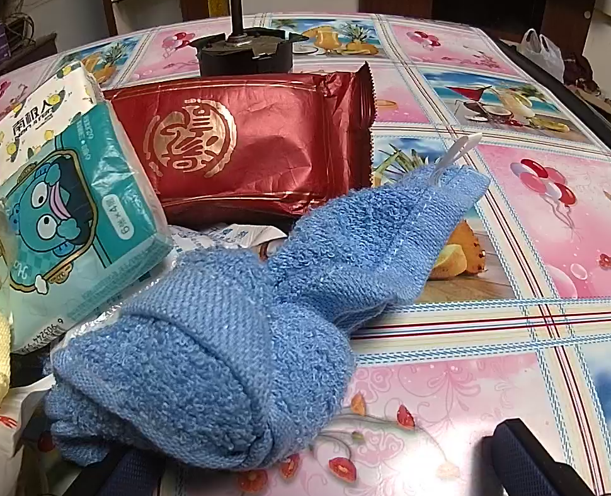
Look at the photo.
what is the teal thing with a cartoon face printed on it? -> a pack of tissues
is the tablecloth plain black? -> no, it's colourful and patterned
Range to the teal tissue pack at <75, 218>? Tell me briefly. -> I'd estimate 96 mm.
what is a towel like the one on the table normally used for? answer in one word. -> drying
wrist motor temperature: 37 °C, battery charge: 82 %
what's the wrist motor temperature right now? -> the wrist motor temperature is 37 °C.
